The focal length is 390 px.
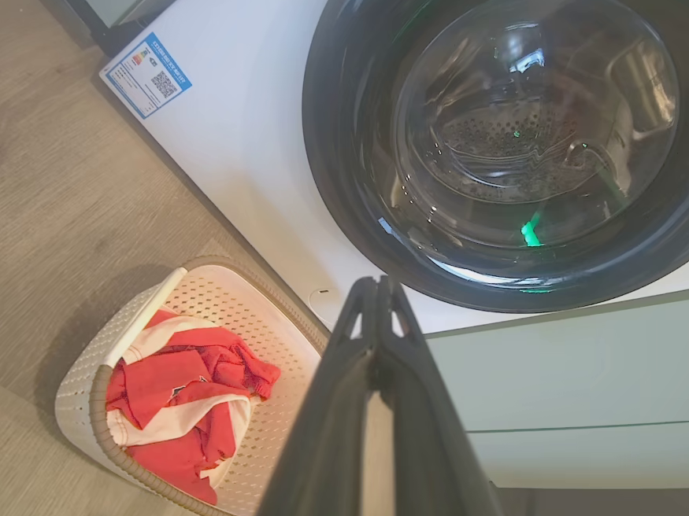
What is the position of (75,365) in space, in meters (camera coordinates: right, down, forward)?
(-0.264, 0.106, 0.405)

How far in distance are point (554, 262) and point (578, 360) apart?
0.307 metres

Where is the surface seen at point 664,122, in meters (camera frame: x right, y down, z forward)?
(0.316, -0.135, 0.337)

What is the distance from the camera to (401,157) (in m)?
0.457

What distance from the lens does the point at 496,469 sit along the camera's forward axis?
3.737 feet

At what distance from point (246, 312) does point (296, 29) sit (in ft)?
1.136

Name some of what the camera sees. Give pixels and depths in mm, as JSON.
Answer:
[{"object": "basket", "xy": [74, 407], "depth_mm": 359}]

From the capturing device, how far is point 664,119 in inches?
13.24

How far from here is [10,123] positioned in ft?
1.491

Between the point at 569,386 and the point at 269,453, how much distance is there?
581mm

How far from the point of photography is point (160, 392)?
1.472ft

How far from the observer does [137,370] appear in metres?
0.446

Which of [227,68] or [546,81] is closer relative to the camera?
[546,81]

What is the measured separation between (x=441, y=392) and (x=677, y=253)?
0.488 meters

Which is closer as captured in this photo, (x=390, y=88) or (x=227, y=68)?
(x=390, y=88)

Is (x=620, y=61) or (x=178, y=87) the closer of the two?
(x=620, y=61)

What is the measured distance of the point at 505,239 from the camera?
489 mm

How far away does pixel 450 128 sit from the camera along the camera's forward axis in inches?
17.09
